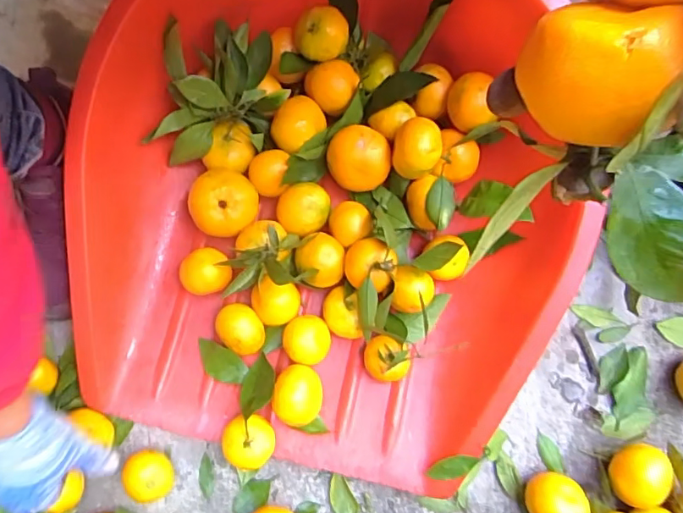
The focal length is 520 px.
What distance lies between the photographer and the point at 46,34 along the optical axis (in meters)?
0.61

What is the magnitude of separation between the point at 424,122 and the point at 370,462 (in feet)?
1.12

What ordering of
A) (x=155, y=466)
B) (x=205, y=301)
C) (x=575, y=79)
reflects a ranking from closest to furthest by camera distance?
1. (x=575, y=79)
2. (x=155, y=466)
3. (x=205, y=301)

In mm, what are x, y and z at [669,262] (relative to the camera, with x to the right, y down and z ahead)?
(136, 3, 231)

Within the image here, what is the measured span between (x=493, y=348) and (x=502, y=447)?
114mm

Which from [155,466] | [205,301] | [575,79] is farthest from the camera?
[205,301]

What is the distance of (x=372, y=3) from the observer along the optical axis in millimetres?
550

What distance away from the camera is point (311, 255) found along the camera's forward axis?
517 mm

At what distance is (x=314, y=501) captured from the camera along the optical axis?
0.52 m

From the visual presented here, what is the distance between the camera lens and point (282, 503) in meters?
0.52

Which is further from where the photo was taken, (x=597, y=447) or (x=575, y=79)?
(x=597, y=447)

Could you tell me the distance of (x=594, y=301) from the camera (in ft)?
1.99

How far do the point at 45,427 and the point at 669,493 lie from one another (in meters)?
0.56

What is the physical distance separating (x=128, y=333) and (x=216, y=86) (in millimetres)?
263

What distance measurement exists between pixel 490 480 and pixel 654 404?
194 millimetres

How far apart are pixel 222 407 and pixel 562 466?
35.6cm

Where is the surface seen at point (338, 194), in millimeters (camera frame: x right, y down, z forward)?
(-5, -68, 583)

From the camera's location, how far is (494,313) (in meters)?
0.53

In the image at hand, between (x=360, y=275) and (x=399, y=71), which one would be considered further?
(x=399, y=71)

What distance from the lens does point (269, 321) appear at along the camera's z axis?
1.700 feet

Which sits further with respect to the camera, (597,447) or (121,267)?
(597,447)

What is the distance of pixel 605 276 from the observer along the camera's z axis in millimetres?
611

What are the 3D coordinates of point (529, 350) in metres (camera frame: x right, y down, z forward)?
(0.169, 0.085, 0.489)
